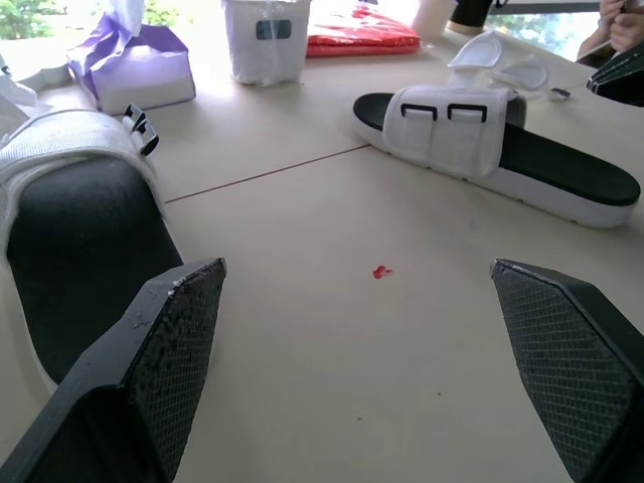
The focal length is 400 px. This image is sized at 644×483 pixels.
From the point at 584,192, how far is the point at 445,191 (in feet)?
0.320

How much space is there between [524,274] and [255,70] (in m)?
0.412

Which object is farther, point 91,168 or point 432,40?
point 432,40

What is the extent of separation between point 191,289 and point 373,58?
551 millimetres

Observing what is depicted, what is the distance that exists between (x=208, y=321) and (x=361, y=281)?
0.161 meters

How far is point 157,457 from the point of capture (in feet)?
0.207

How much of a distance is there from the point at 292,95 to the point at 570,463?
16.85 inches

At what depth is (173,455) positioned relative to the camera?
0.069 meters

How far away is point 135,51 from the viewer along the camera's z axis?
1.171 feet

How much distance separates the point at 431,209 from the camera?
299mm

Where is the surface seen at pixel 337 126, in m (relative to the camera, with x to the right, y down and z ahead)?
(0.015, -0.116, 0.390)

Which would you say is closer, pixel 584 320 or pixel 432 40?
pixel 584 320

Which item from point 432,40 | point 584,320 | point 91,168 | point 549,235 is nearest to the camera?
point 584,320

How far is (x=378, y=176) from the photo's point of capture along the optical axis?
0.326 metres

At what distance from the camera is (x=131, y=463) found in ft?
0.200

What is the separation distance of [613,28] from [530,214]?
2.377 ft

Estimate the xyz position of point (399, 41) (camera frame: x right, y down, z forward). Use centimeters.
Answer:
(11.2, -29.0, 56.2)

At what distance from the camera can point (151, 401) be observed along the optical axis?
0.204 ft

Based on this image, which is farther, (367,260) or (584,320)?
(367,260)

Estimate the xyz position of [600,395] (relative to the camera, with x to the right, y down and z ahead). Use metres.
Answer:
(0.044, 0.024, 0.062)

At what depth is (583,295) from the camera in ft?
0.234

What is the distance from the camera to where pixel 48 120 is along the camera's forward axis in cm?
22.9

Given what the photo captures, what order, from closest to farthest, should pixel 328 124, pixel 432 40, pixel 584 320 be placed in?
pixel 584 320
pixel 328 124
pixel 432 40
